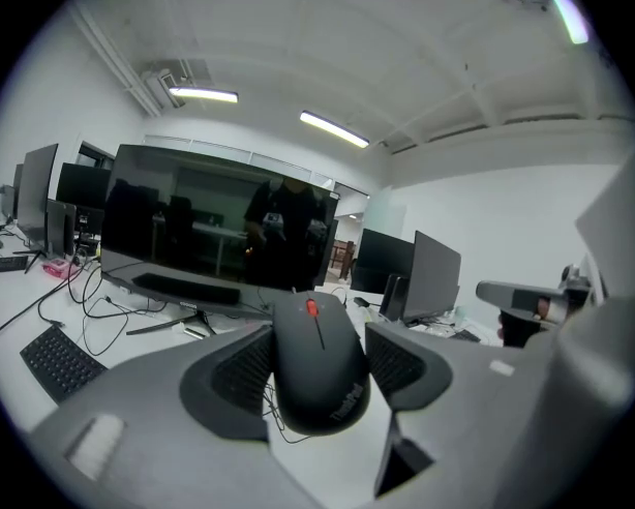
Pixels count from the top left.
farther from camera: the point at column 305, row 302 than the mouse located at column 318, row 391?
Yes.
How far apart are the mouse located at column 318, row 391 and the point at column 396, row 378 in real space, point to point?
Approximately 0.05 m.
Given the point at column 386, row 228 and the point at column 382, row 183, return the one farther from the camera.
The point at column 382, row 183.
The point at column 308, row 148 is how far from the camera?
Approximately 2.52 m.
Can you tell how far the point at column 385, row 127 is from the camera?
Approximately 2.33 m.
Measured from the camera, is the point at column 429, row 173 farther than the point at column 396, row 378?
Yes.
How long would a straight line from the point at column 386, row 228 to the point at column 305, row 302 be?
Approximately 2.92 m.
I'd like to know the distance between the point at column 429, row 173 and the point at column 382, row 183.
Approximately 1.10 m.
